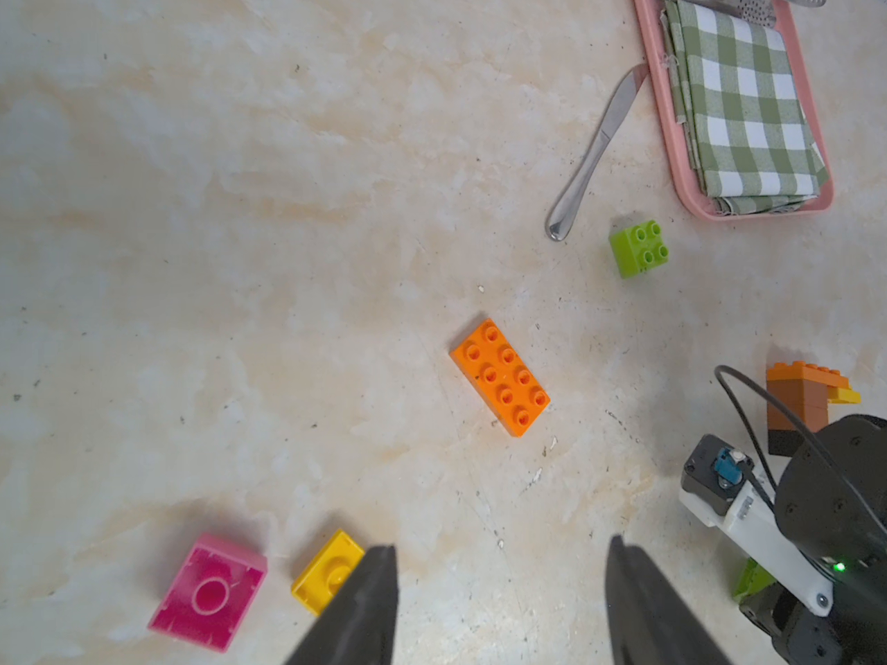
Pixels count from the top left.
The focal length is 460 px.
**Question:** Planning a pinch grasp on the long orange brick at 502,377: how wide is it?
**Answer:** 3.2 cm

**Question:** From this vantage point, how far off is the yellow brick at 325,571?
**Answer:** 22.1 cm

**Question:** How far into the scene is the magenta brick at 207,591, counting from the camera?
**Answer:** 19.3 cm

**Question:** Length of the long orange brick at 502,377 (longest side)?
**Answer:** 6.1 cm

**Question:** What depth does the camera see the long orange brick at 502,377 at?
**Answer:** 27.8 cm

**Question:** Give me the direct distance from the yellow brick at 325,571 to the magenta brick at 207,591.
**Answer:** 4.9 cm

